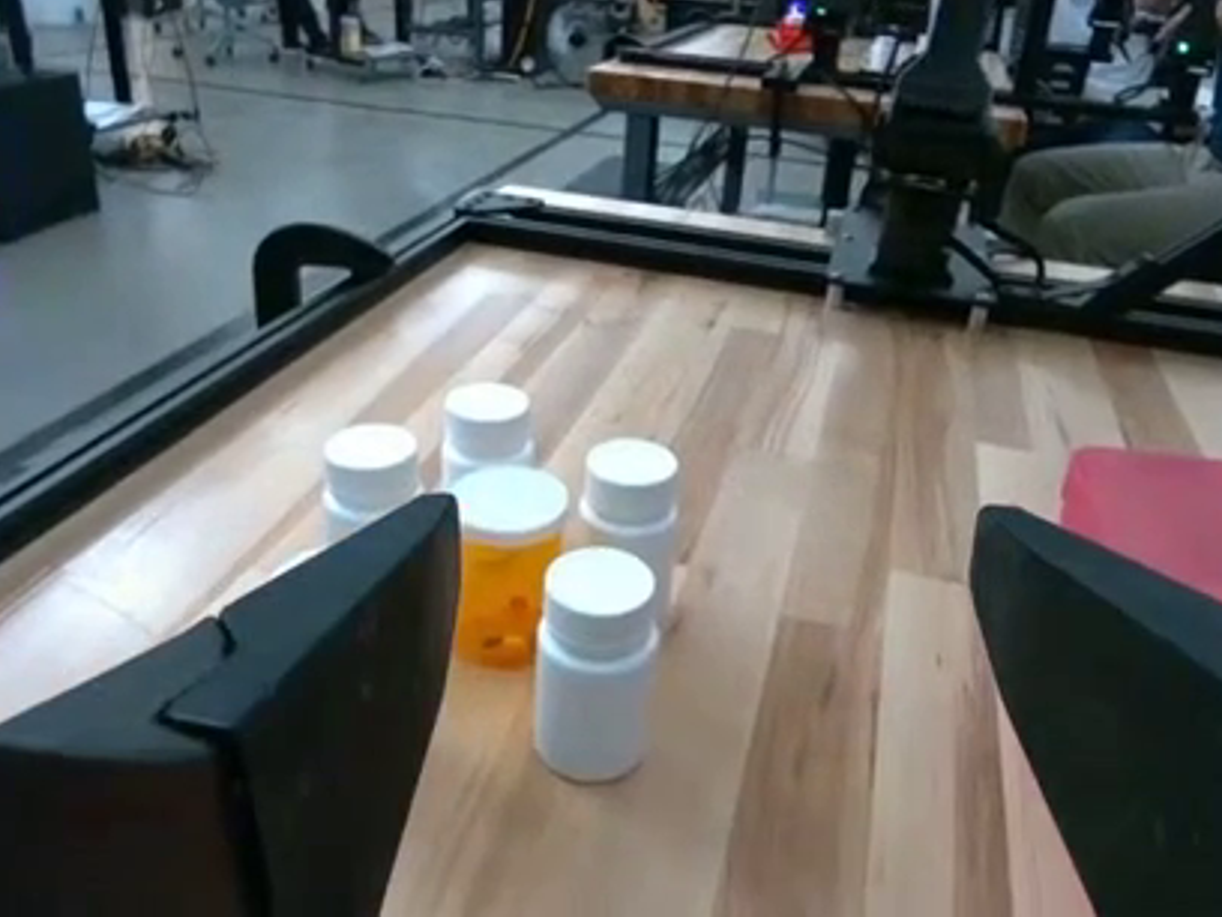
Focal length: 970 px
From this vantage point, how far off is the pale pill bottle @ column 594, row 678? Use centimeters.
about 30.6 centimeters
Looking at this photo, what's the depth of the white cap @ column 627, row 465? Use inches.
about 14.9 inches
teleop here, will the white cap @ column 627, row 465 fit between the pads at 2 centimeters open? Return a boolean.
false
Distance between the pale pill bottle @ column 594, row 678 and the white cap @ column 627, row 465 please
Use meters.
about 0.095 meters
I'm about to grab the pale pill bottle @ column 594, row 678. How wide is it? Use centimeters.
about 3.7 centimeters
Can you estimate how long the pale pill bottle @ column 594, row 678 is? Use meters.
about 0.078 meters
